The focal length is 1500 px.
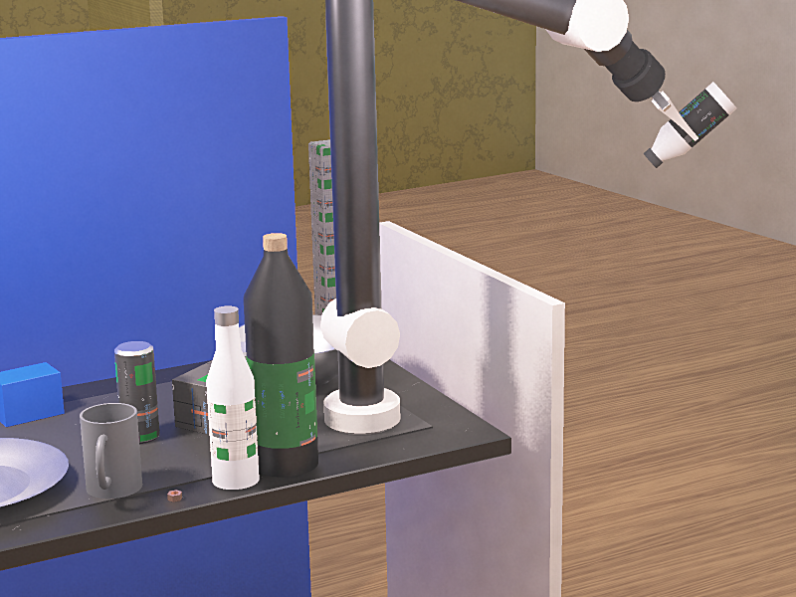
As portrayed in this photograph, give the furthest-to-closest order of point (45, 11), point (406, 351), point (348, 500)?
point (45, 11), point (348, 500), point (406, 351)

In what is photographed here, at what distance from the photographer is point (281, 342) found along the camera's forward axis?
189.0cm

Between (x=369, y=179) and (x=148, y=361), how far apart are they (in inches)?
15.30

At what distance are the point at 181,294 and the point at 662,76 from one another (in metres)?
0.944

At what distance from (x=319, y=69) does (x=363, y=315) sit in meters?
4.208

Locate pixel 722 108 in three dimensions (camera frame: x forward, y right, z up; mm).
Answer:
(2197, 476, 278)

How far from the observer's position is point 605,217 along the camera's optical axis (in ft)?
19.460

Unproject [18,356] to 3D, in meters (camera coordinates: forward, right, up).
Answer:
(2.506, -0.634, -0.097)

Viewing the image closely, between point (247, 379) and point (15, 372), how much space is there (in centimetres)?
45.6

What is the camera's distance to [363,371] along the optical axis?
2.068 meters

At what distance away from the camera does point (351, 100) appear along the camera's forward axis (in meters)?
1.957

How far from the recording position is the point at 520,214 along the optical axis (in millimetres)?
6006

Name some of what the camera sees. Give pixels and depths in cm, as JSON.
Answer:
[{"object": "mug", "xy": [110, 450], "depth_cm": 187.2}, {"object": "bottle", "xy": [282, 362], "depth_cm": 189.8}]

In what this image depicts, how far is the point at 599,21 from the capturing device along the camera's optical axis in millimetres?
2026

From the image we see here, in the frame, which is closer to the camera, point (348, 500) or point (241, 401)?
point (241, 401)

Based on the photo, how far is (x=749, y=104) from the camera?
555.7 cm

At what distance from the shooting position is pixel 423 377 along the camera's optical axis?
2419 millimetres

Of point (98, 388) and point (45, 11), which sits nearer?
point (98, 388)
